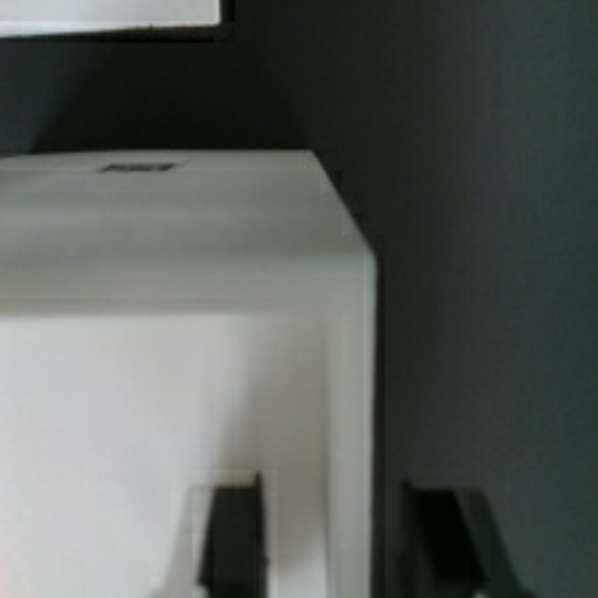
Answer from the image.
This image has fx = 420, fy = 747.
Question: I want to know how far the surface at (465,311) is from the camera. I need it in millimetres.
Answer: around 184 mm

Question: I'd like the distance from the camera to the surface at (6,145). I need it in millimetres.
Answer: around 165 mm

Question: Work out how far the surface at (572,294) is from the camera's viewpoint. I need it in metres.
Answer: around 0.186 m

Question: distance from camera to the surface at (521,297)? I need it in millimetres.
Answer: around 185 mm

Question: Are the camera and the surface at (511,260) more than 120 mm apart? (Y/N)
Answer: Y

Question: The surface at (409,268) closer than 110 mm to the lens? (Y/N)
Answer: N

